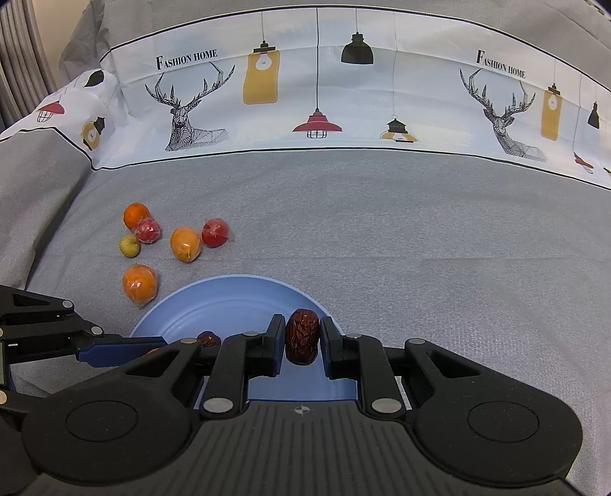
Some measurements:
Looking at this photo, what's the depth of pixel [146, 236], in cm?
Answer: 30.6 cm, roughly.
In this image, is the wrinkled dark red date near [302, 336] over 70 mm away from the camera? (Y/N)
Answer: Y
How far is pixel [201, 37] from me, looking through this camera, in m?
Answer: I'd say 0.398 m.
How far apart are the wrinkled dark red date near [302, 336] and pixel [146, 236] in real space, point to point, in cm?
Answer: Estimated: 26.2 cm.
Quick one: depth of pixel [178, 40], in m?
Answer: That's 0.395 m.
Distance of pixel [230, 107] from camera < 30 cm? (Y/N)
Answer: N
